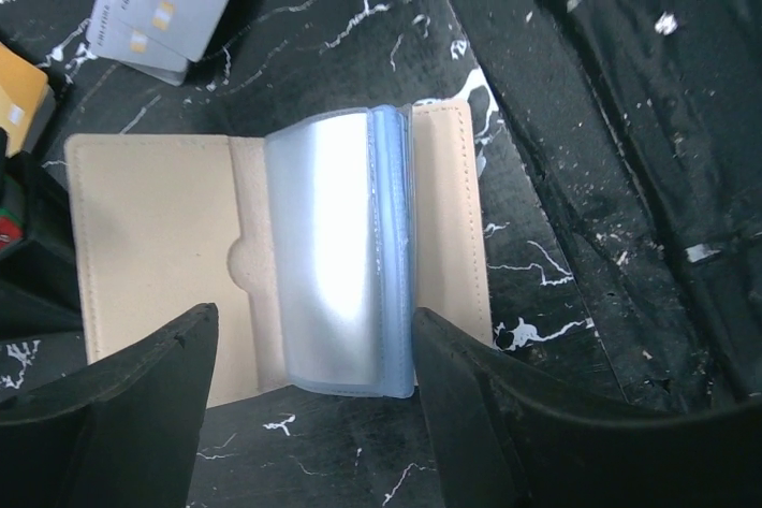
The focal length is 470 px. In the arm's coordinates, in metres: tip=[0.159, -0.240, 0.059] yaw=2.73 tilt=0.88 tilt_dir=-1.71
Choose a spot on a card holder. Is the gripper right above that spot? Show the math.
Card holder: pixel (157, 242)
Where the gripper would land: (332, 307)
Offset right in the picture: about -0.061 m
Offset up in the picture: about 0.025 m
Picture right, in the arm's axes = (cos(yaw), sin(yaw)) = (cos(2.73), sin(2.73)) = (-0.916, 0.400)
Picture up, in the arm's axes = (-sin(yaw), cos(yaw)) = (-0.400, -0.916)
Move = offset right * picture right + offset up * picture up = -0.061 * (-0.916, 0.400) + 0.025 * (-0.400, -0.916) = (0.046, -0.047) m
Target = tip + move = (0.159, -0.240) + (0.046, -0.047) = (0.205, -0.287) m
Length of the move = sqrt(0.046^2 + (-0.047)^2) = 0.066 m
Lined up (within 0.02 m)? 0.066 >= 0.02, so no
